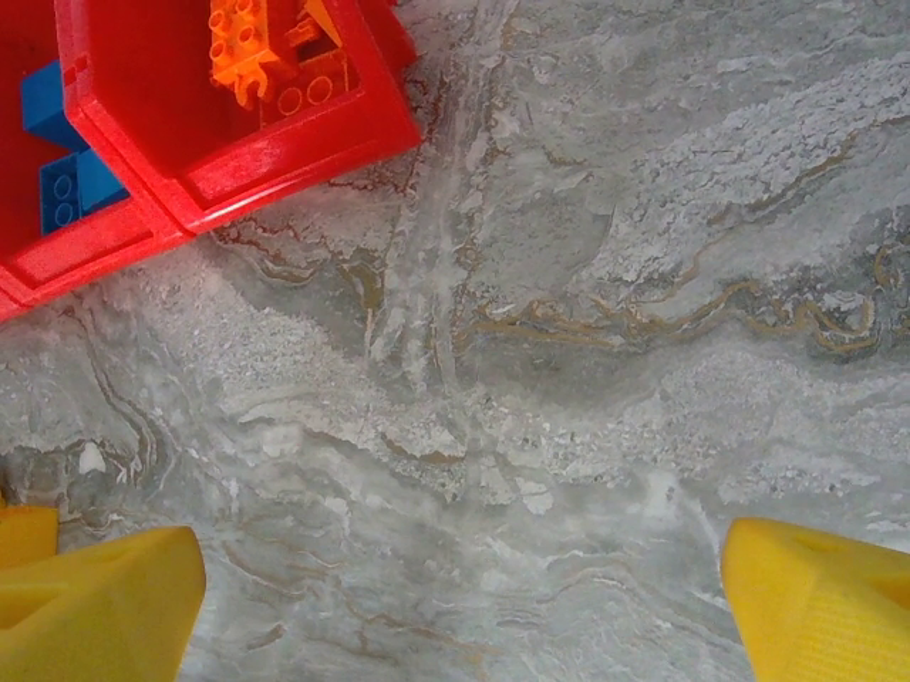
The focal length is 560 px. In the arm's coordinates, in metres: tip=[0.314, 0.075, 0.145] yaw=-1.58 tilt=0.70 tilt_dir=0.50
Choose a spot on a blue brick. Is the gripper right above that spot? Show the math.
Blue brick: at (46, 121)
Where the gripper would land: (590, 481)
Offset right in the image ≈ -0.275 m
Offset up in the image ≈ 0.190 m
Image right, in the arm's axes = (cos(yaw), sin(yaw)) = (cos(-1.58), sin(-1.58)) = (-0.009, -1.000)
Image up, in the arm's axes = (-sin(yaw), cos(yaw)) = (1.000, -0.009)
Move = offset right × image right + offset up × image up = -0.275 × (-0.009, -1.000) + 0.190 × (1.000, -0.009) = (0.192, 0.273) m
New position = tip + move = (0.314, 0.075) + (0.192, 0.273) = (0.506, 0.348) m
Distance to move = √(0.192² + 0.273²) = 0.334 m
Lined up (within 0.02 m)? 0.334 ≥ 0.02, so no
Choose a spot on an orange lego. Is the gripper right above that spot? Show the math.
Orange lego: at (250, 53)
Where the gripper would land: (590, 481)
Offset right in the image ≈ -0.123 m
Offset up in the image ≈ 0.180 m
Image right, in the arm's axes = (cos(yaw), sin(yaw)) = (cos(-1.58), sin(-1.58)) = (-0.009, -1.000)
Image up, in the arm's axes = (-sin(yaw), cos(yaw)) = (1.000, -0.009)
Move = offset right × image right + offset up × image up = -0.123 × (-0.009, -1.000) + 0.180 × (1.000, -0.009) = (0.181, 0.121) m
New position = tip + move = (0.314, 0.075) + (0.181, 0.121) = (0.495, 0.196) m
Distance to move = √(0.181² + 0.121²) = 0.218 m
Lined up (within 0.02 m)? 0.218 ≥ 0.02, so no
